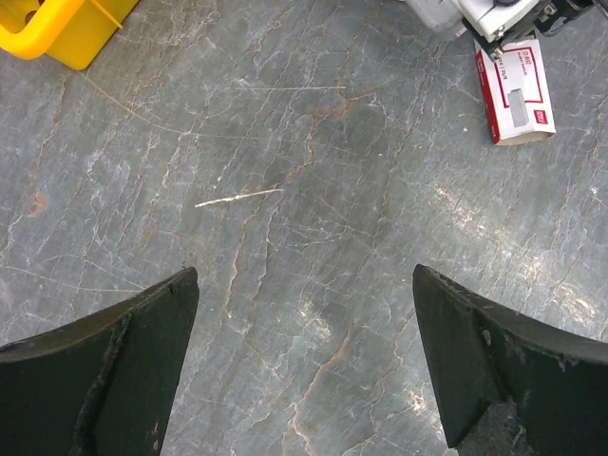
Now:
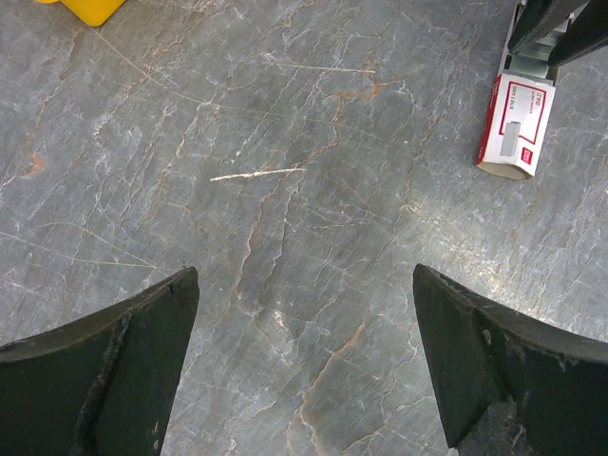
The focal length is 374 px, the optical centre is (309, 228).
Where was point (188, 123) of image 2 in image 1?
[171, 154]
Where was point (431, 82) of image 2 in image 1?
[403, 92]
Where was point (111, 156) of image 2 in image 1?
[104, 190]
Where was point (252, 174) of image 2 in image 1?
[233, 198]
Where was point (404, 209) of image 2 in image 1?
[382, 222]
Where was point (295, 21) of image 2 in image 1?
[265, 44]
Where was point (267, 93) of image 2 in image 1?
[242, 118]
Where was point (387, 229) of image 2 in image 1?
[366, 242]
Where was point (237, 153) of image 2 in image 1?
[219, 178]
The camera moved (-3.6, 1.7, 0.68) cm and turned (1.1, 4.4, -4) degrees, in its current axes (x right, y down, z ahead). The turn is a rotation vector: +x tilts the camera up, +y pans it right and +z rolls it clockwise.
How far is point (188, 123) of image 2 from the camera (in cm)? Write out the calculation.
In image 1: (171, 154)
Lens distortion: small
Without the rotation = (171, 154) rotated by (-1.1, -4.4, 4) degrees = (143, 149)
Disparity in x = 143 - 188 = -45 px
Pixels from centre = 143 - 309 = -166 px
Depth = (focal length × move right - pixels from centre × move ahead) / disparity = (374 × (-3.6) - (-166) × 0.68) / (-45) = (-1346.4 - (-112.88)) / (-45) = -1233.52 / (-45) = 27.4 cm
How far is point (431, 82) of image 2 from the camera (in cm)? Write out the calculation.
In image 1: (403, 92)
Lens distortion: small
Without the rotation = (403, 92) rotated by (-1.1, -4.4, 4) degrees = (381, 108)
Disparity in x = 381 - 431 = -50 px
Pixels from centre = 381 - 309 = 72 px
Depth = (focal length × move right - pixels from centre × move ahead) / disparity = (374 × (-3.6) - 72 × 0.68) / (-50) = (-1346.4 - 48.96) / (-50) = -1395.36 / (-50) = 27.9 cm
